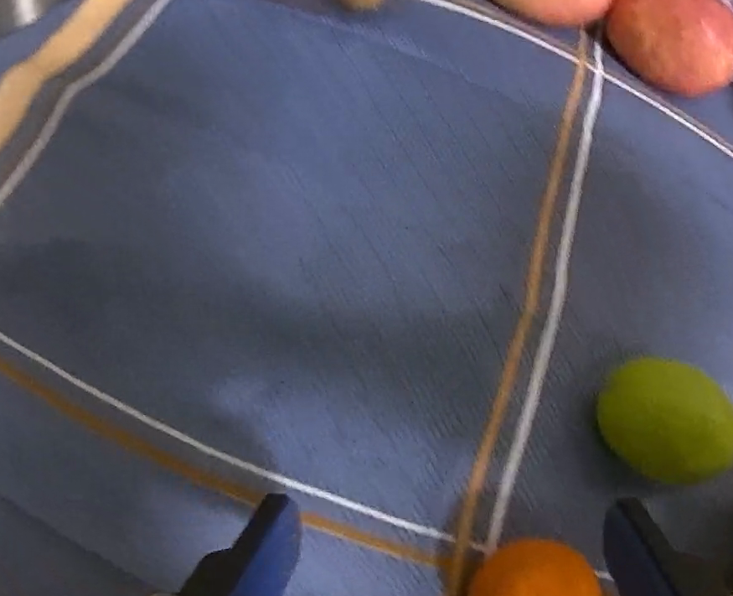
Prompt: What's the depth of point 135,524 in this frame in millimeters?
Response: around 121 millimetres

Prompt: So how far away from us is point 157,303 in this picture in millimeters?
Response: around 145 millimetres

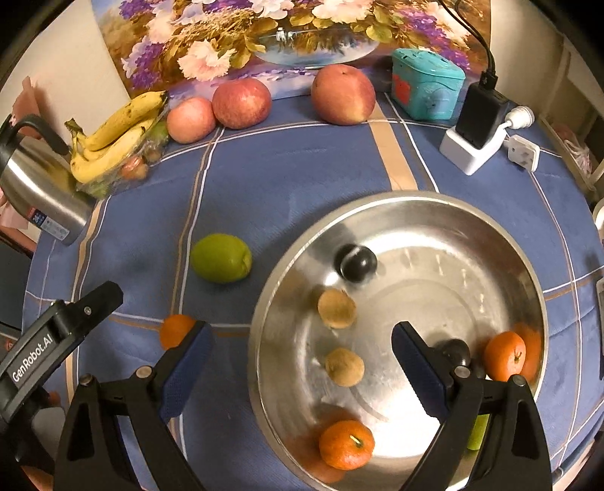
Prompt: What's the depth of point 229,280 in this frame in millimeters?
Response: around 169 millimetres

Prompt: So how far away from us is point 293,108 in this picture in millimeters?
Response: around 262 millimetres

